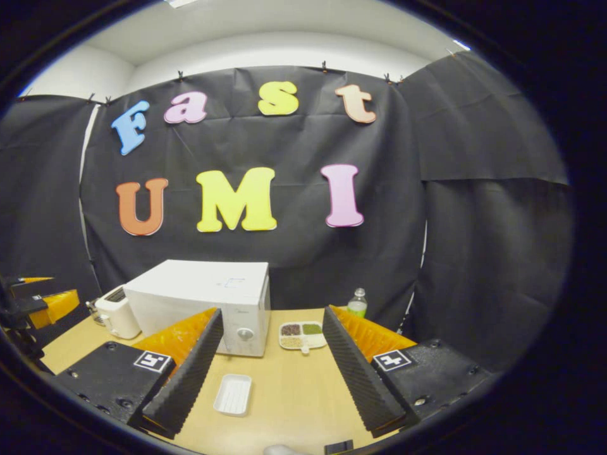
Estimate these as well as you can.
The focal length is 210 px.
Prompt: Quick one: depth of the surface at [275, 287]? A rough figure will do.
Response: 88 centimeters

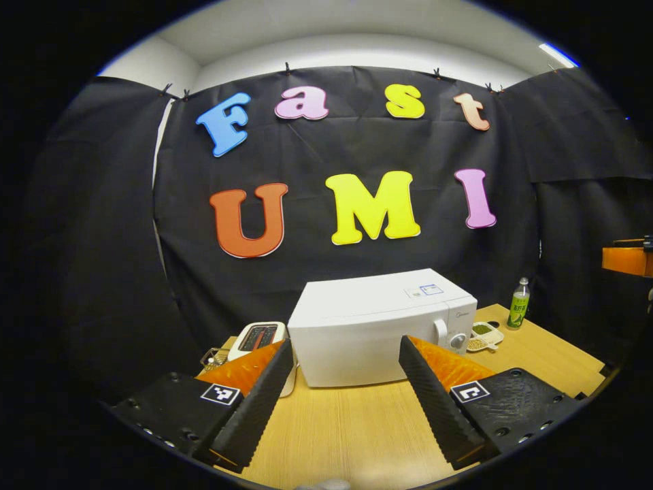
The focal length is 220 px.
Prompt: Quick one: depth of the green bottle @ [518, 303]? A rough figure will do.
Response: 47 centimeters

